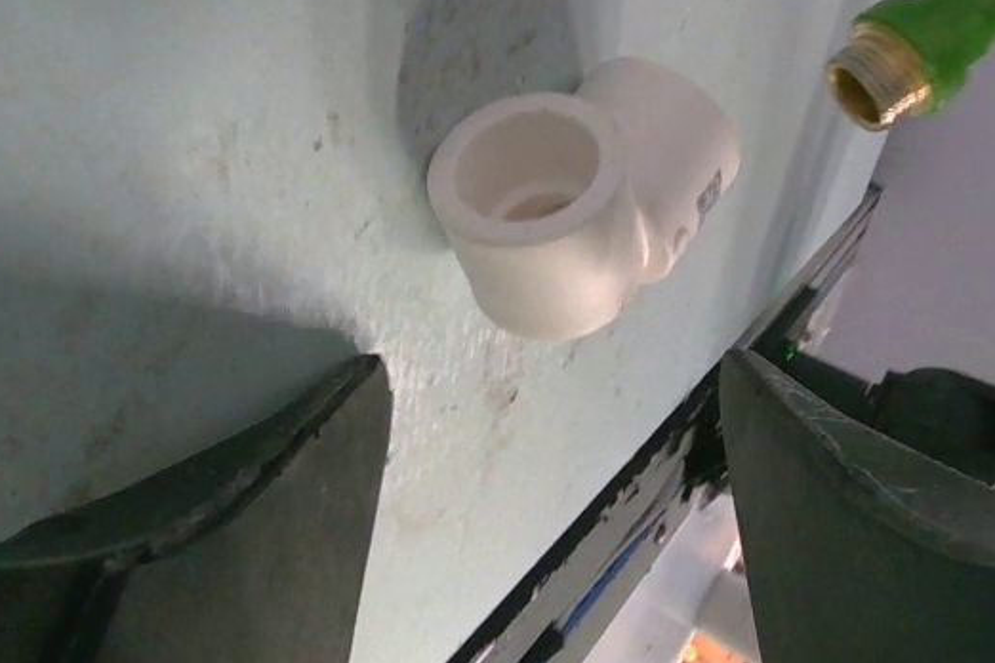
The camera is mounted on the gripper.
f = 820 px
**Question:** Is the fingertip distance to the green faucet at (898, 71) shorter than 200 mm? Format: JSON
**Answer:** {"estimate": true}

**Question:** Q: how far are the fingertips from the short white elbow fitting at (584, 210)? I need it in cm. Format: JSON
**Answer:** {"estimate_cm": 3.5}

